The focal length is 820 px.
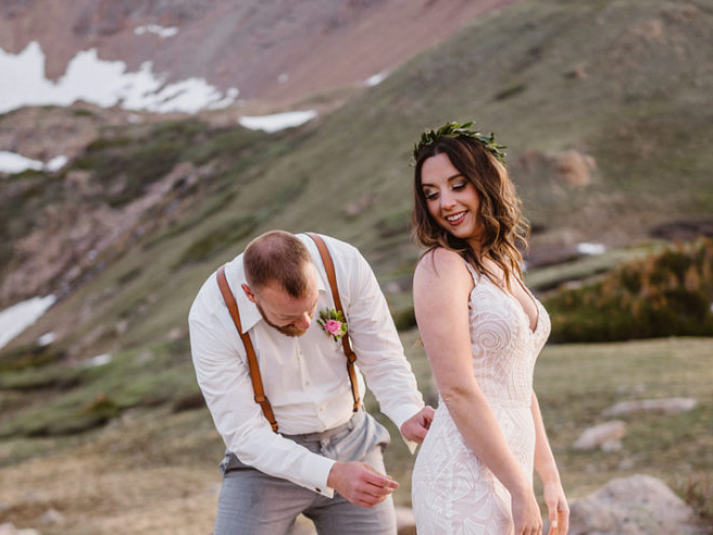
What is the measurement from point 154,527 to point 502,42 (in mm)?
43965

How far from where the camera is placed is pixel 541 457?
3.31 metres

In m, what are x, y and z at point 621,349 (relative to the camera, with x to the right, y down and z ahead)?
(4.57, 1.42, 14.04)

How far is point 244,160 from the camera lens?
6606 centimetres

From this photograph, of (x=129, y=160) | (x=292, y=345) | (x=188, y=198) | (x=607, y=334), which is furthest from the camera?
(x=129, y=160)

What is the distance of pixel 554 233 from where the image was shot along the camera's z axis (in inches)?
998

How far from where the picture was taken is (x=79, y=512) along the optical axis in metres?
12.0

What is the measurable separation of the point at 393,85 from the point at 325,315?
49374 millimetres

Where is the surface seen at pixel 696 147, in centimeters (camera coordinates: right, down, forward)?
(1305, -461, 3137)

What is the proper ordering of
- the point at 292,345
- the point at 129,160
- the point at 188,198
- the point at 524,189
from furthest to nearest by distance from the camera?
the point at 129,160, the point at 188,198, the point at 524,189, the point at 292,345

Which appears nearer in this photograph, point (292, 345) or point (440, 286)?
point (440, 286)

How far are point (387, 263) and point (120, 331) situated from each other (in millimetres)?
15826

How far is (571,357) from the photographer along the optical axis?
551 inches

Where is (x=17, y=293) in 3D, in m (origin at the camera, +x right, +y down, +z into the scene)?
(-26.30, 2.00, 64.50)

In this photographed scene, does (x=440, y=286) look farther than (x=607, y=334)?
No

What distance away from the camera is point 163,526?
9836 millimetres

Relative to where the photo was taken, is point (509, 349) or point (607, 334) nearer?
point (509, 349)

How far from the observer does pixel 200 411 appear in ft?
53.8

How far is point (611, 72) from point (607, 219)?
15.1 metres

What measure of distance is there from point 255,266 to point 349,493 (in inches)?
37.3

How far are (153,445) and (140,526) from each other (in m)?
5.44

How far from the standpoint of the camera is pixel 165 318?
1234 inches

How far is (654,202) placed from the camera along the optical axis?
27.3m
